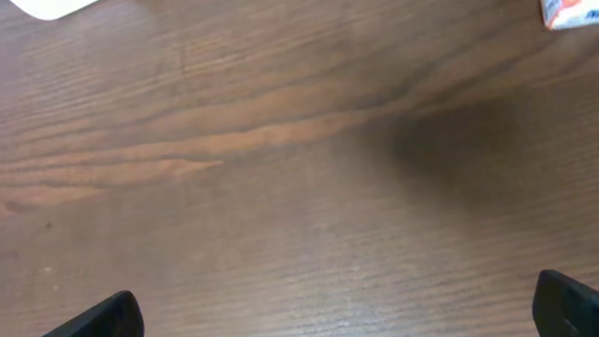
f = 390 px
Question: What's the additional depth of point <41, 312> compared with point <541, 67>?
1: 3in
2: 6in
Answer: 1

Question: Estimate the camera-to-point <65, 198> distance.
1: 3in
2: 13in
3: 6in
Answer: 2

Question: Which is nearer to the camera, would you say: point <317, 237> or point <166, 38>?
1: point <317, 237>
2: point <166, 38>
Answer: 1

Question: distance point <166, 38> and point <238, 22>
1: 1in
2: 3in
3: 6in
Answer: 2

